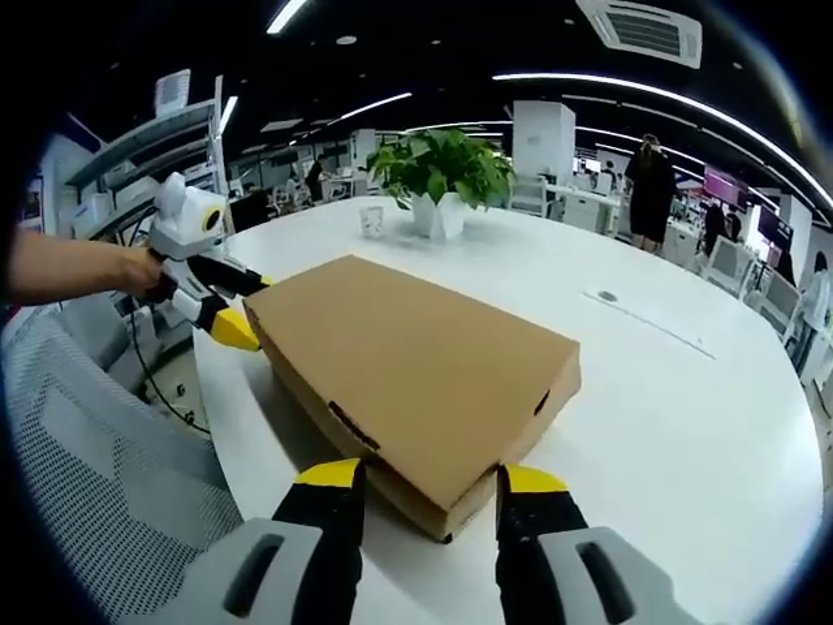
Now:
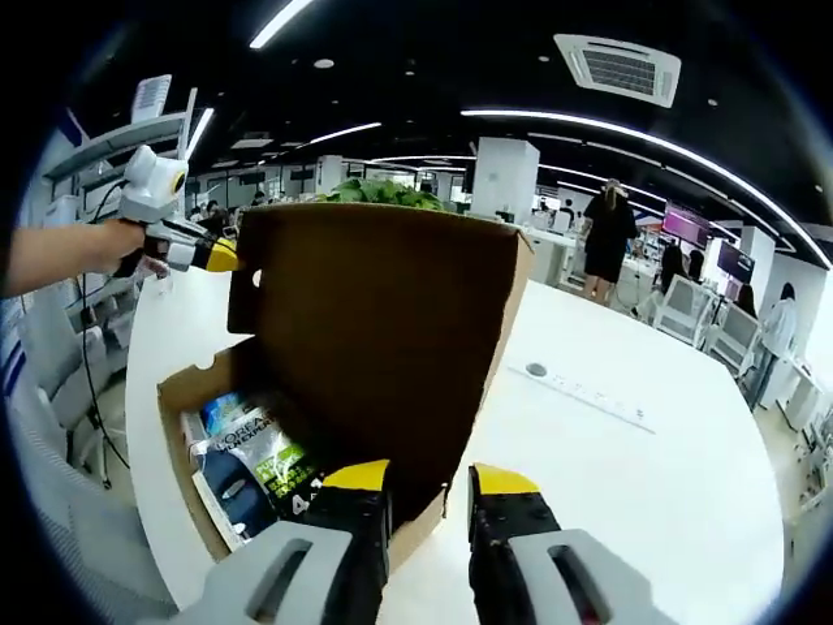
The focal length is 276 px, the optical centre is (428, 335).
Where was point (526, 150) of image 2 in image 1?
[562, 112]
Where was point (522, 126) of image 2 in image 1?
[555, 88]
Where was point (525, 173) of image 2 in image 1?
[563, 136]
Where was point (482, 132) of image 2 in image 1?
[515, 95]
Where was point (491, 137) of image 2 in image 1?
[525, 100]
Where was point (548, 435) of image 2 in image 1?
[628, 346]
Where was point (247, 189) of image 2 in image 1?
[281, 170]
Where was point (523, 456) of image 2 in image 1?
[612, 360]
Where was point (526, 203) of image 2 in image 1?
[567, 166]
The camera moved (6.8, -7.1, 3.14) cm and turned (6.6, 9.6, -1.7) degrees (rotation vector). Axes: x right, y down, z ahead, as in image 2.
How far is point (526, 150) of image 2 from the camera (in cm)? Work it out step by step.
Match in image 1: (562, 112)
Lens distortion: too large to triangulate
Depth ≈ 420.8 cm
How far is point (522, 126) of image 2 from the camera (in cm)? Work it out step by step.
Match in image 1: (555, 88)
Lens distortion: too large to triangulate
Depth ≈ 370.8 cm
